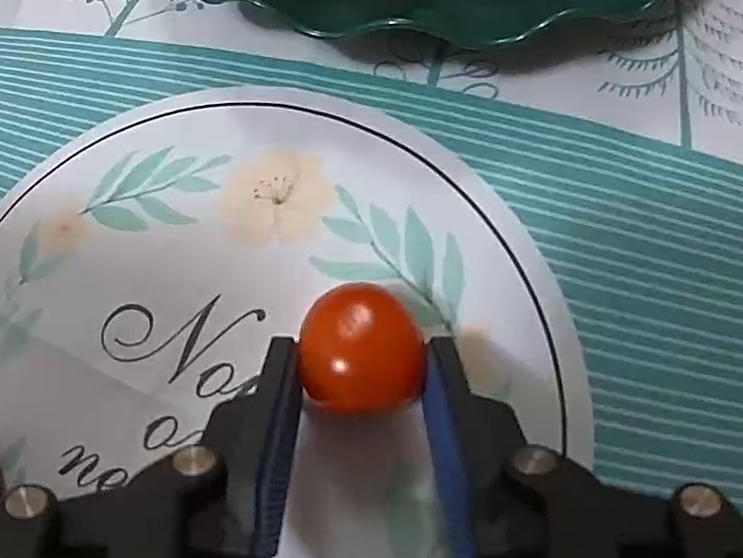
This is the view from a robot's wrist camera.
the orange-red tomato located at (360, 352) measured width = 3 centimeters
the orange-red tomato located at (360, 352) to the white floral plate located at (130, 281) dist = 8 centimeters
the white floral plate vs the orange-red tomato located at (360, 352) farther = the white floral plate
